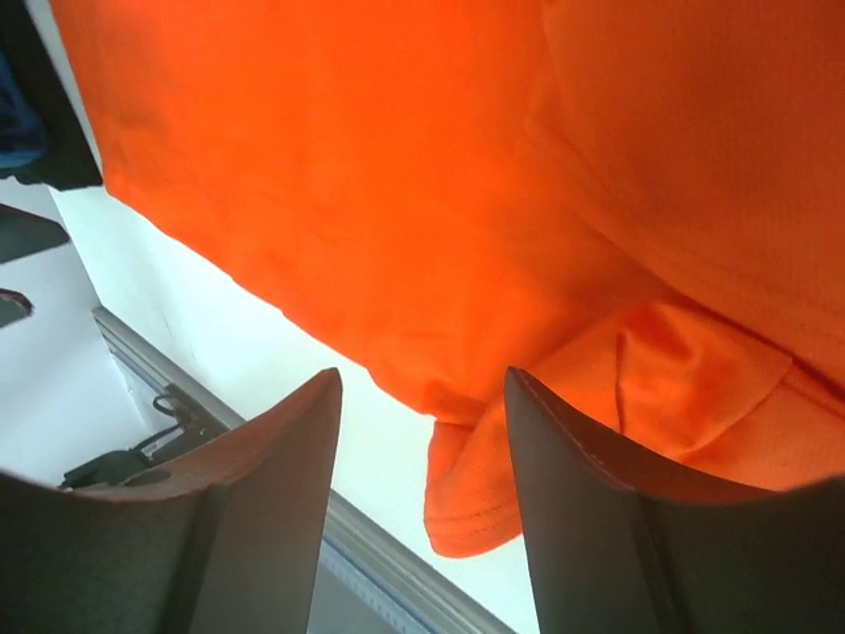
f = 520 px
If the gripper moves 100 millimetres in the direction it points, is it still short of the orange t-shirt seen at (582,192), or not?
Nope.
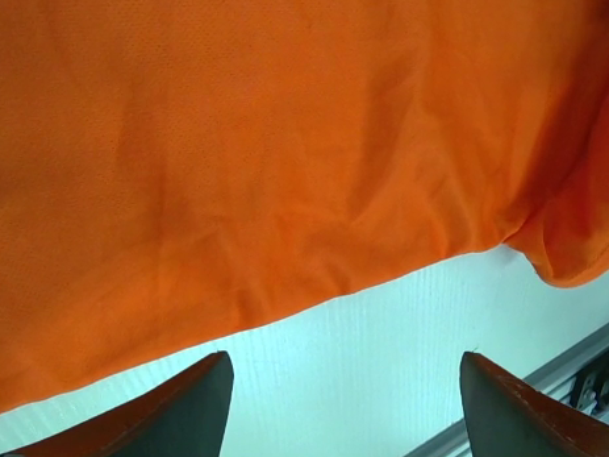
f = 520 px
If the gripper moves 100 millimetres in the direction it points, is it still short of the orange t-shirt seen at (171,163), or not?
Nope.
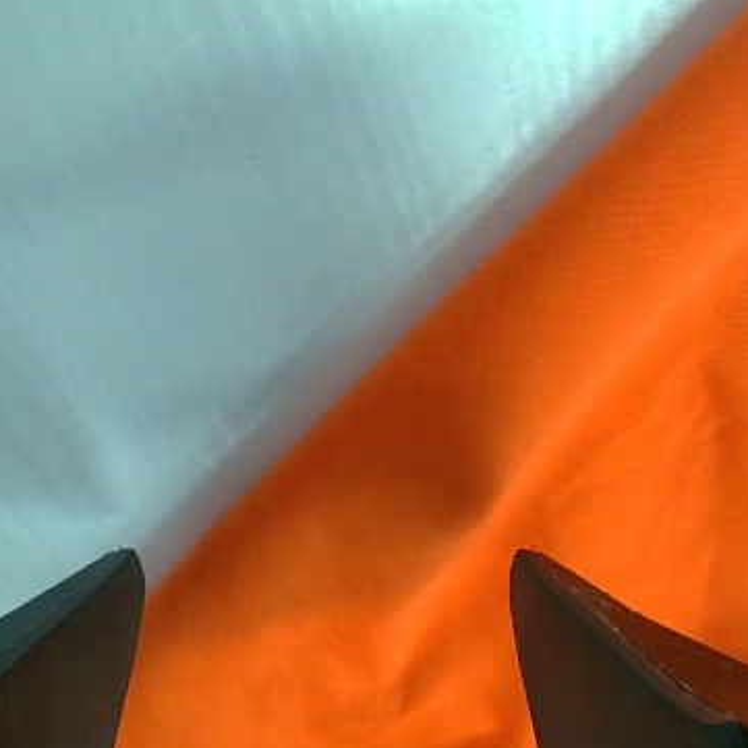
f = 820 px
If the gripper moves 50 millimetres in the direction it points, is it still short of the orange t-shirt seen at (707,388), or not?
Nope.
